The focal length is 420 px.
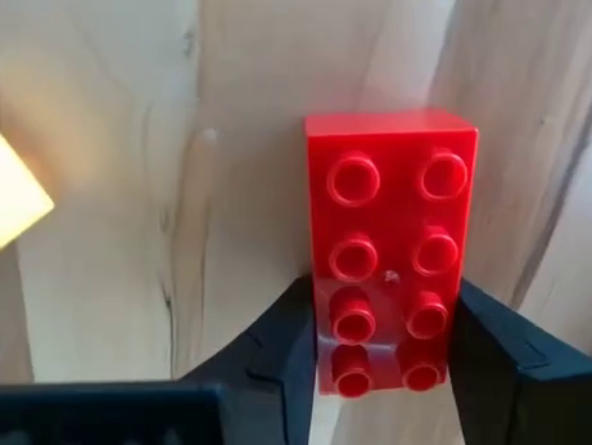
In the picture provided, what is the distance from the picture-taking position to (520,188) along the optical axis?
96mm

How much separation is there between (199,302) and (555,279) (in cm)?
9.5

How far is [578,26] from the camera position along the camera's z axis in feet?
0.265

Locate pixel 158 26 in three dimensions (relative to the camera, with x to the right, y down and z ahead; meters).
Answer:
(-0.026, -0.037, 0.082)

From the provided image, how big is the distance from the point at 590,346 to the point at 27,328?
158 mm

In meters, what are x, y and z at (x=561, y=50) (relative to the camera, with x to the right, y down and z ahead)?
(0.056, -0.036, 0.083)

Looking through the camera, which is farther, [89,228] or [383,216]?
[89,228]

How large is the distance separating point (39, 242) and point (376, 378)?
0.084 metres

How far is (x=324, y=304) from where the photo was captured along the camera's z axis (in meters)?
0.088

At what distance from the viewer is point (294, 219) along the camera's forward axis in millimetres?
99

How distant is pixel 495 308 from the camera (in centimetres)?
8.0

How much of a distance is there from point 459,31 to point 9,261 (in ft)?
0.369

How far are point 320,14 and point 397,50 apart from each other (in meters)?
0.017

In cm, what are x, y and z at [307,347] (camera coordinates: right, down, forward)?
(0.3, 2.5, 8.4)

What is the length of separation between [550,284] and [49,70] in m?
0.128

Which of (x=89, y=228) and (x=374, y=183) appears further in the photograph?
(x=89, y=228)

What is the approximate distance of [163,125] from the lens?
8.9 cm

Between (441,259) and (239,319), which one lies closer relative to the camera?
(441,259)

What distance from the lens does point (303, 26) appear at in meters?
0.081

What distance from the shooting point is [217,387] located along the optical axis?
0.043 meters

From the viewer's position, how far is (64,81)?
86 mm
